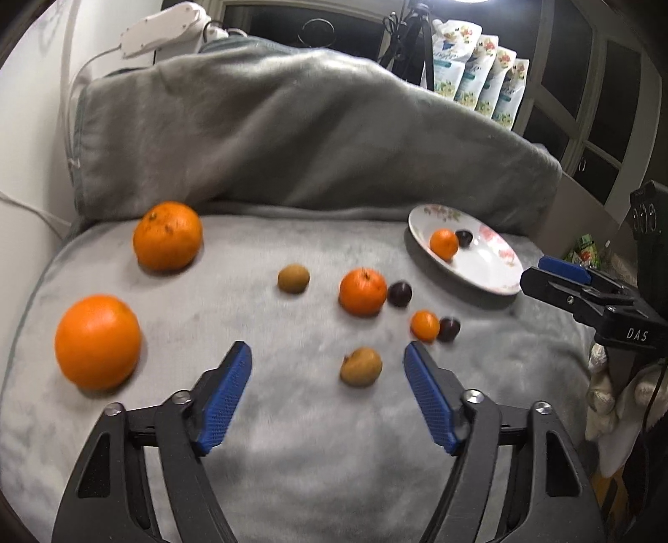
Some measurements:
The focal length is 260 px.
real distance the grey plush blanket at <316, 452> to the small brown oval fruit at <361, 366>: 0.065 m.
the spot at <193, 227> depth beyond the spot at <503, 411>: 0.148 m.
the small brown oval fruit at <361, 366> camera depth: 0.165 m.
